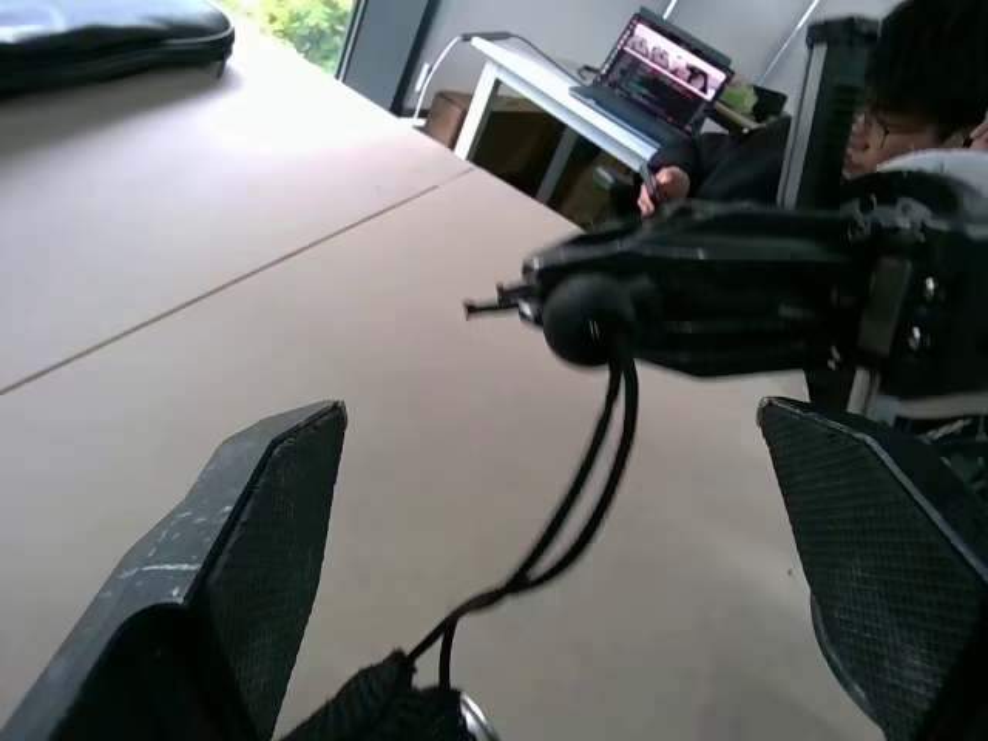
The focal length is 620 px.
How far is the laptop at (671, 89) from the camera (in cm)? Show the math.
Actual span ≈ 29.4 cm
Endpoints: (610, 52), (709, 112)
Span in pixels = √((709 − 610)² + (112 − 52)²) = 116 px
Distance from the camera = focal length × actual span ÷ span in pixels = 620 × 29.4 ÷ 116 = 157.1 cm
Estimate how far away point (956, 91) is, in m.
0.825
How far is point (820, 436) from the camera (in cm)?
8.6
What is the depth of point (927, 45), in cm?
83.0
